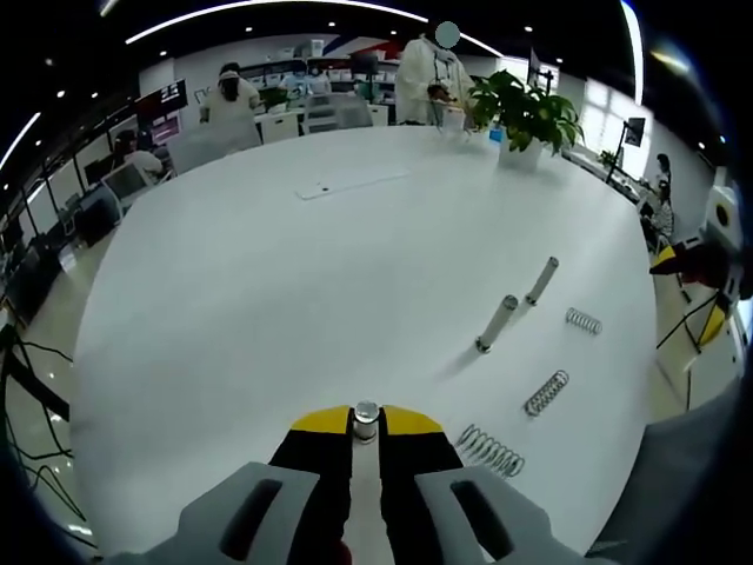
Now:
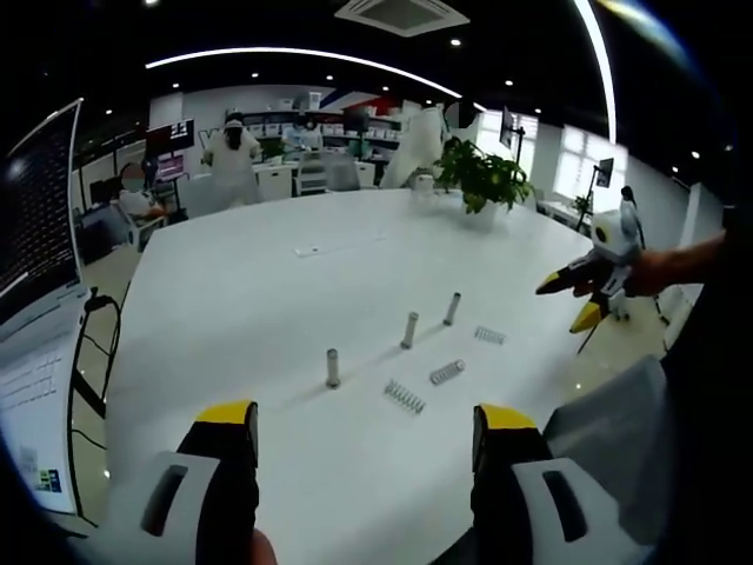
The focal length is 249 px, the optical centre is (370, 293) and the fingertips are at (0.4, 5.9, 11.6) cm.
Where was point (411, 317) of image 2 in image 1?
[504, 304]
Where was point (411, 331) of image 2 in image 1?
[499, 325]
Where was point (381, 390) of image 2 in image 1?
[457, 438]
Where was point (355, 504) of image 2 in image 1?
out of view
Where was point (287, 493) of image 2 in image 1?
out of view
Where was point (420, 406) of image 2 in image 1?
[512, 465]
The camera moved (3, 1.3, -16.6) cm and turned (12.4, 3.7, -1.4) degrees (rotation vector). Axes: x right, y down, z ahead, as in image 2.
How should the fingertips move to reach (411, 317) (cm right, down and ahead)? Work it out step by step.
In image 1: (504, 304)
Lens distortion: too large to triangulate
Depth ≈ 31.9 cm
Right of the camera = (x − centre x) × depth ÷ focal length = (411 − 370) × 31.9 ÷ 249 = 5.3 cm
Down from the camera = (y − centre y) × depth ÷ focal length = (317 − 293) × 31.9 ÷ 249 = 3.1 cm
From the fingertips = (right, down, depth) − fingertips = (5.3, 3.1, 31.9) − (0.4, 5.9, 11.6) = (4.9, -2.8, 20.3) cm
If I closed now, would that point be between the fingertips? no
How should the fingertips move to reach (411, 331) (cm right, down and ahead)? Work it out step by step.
In image 1: (499, 325)
Lens distortion: too large to triangulate
Depth ≈ 33.1 cm
Right of the camera = (x − centre x) × depth ÷ focal length = (411 − 370) × 33.1 ÷ 249 = 5.5 cm
Down from the camera = (y − centre y) × depth ÷ focal length = (331 − 293) × 33.1 ÷ 249 = 5.1 cm
From the fingertips = (right, down, depth) − fingertips = (5.5, 5.1, 33.1) − (0.4, 5.9, 11.6) = (5.1, -0.8, 21.5) cm
If I closed now, would that point be between the fingertips? no
